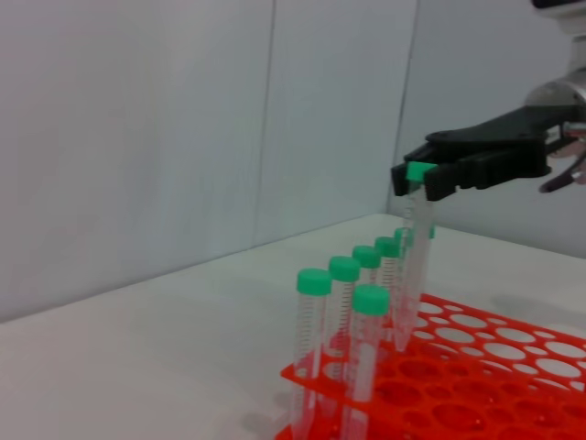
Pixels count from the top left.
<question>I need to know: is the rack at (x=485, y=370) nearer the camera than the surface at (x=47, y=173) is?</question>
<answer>Yes.</answer>
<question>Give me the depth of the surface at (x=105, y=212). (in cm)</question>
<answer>55.7 cm.</answer>
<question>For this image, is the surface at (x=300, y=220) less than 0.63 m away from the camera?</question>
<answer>No.</answer>
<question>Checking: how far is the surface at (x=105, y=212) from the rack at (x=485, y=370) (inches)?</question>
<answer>14.9 in.</answer>
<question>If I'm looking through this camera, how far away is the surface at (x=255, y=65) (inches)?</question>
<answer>26.2 in.</answer>
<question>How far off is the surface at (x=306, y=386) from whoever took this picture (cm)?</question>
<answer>33.7 cm.</answer>
